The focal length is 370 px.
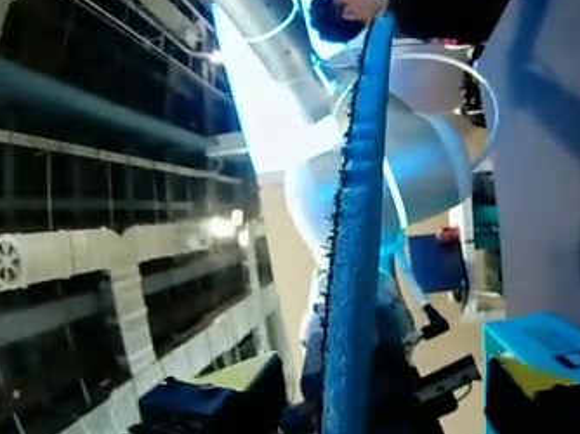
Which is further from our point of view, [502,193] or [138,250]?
[138,250]

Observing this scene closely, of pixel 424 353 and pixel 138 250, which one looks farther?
pixel 138 250

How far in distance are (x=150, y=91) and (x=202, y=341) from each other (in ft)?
14.114

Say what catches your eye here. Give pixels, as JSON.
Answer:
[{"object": "insole", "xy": [346, 370]}]

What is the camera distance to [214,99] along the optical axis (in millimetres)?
6823

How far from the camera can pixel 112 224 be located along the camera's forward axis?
4.912 metres

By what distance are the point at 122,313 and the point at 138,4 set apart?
4788 millimetres

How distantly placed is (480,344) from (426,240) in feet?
3.803

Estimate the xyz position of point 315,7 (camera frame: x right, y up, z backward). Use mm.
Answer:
(56, 840, -1316)

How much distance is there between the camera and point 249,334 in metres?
7.417

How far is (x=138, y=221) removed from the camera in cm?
534.5

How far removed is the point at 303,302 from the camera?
2540mm

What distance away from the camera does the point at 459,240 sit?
1666 mm

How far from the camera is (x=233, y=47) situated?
1728mm

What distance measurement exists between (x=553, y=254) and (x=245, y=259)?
23.410 ft

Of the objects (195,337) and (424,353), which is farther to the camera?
(195,337)

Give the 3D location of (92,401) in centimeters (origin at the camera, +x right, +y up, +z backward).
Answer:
(-290.5, -243.0, -409.6)

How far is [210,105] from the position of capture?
676.6 cm
